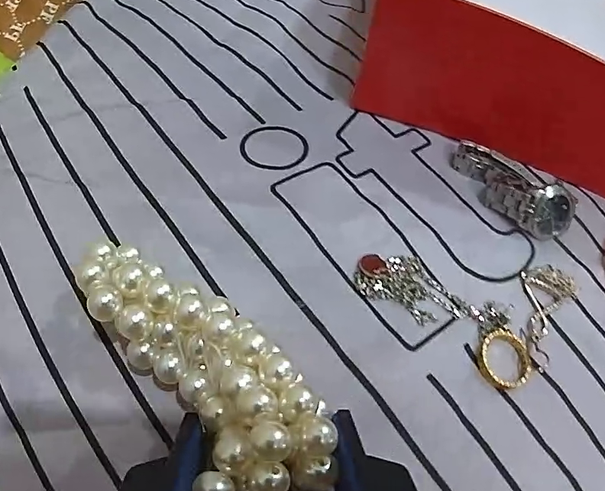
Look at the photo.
Point <399, 110> lies at roughly 19.8 cm from the camera.
Point <42, 21> lies at roughly 29.3 cm from the camera.
Point <409, 338> lies at roughly 14.5 cm from the camera.
Point <262, 8> lies at roughly 24.8 cm from the camera.
